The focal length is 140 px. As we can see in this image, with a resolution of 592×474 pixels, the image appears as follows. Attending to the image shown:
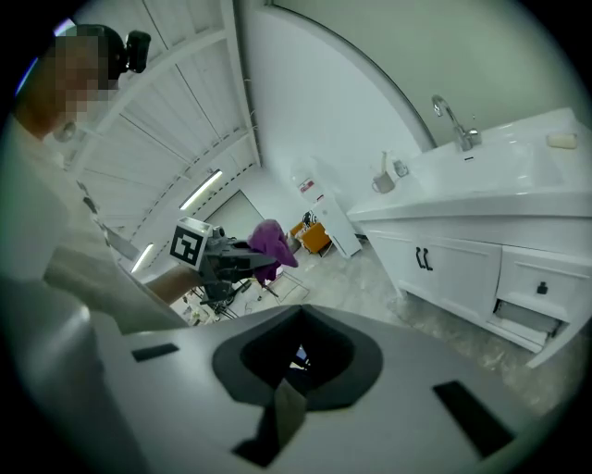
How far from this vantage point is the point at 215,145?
2.297 m

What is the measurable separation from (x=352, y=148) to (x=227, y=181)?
4283mm

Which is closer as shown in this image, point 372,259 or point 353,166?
point 353,166

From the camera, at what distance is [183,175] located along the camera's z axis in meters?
2.208

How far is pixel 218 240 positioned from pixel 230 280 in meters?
0.084

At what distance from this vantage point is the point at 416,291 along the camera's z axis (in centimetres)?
62.0

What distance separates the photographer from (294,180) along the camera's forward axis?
5.652 feet

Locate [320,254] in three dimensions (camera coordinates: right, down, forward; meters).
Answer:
(0.387, 0.323, 2.475)

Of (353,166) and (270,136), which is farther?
(270,136)

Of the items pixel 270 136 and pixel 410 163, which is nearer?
pixel 410 163

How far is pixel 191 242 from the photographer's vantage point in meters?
0.190

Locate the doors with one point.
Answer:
(445, 271)

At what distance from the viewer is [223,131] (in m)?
2.148

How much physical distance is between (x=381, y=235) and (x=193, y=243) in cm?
72.2

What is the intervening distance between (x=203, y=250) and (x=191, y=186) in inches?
147.69

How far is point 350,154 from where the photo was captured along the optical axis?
1070 mm

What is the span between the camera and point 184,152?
1.864 metres

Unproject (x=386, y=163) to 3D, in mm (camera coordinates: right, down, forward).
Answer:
(444, -371, 599)
